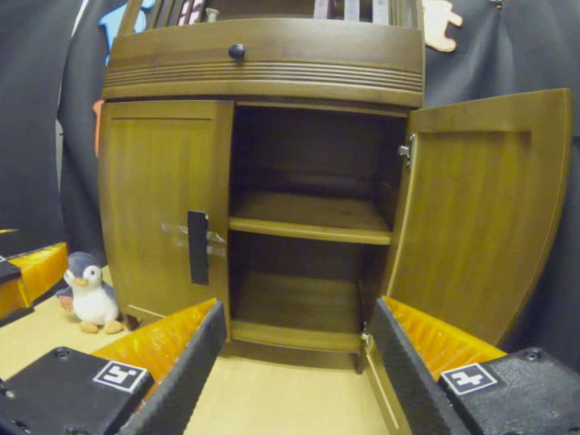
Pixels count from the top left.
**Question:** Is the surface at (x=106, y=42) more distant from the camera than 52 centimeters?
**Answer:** Yep.

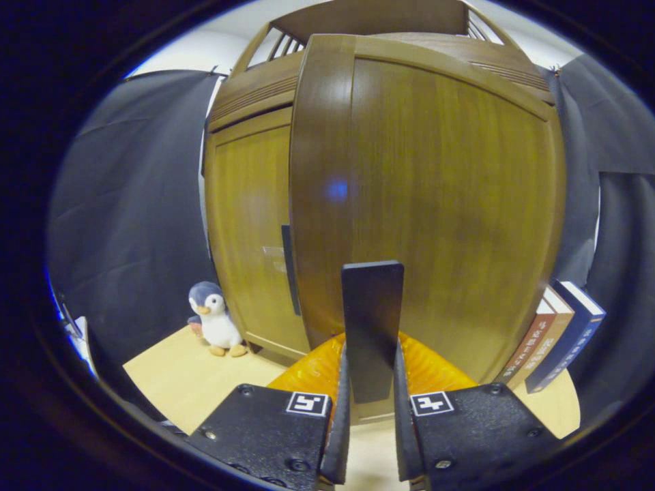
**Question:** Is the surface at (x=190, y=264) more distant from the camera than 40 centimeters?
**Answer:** Yep.

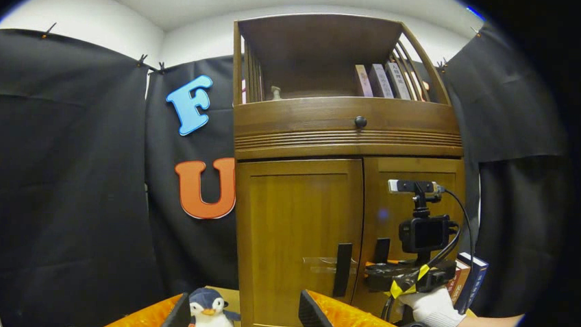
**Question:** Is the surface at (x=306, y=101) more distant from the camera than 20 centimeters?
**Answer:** Yep.

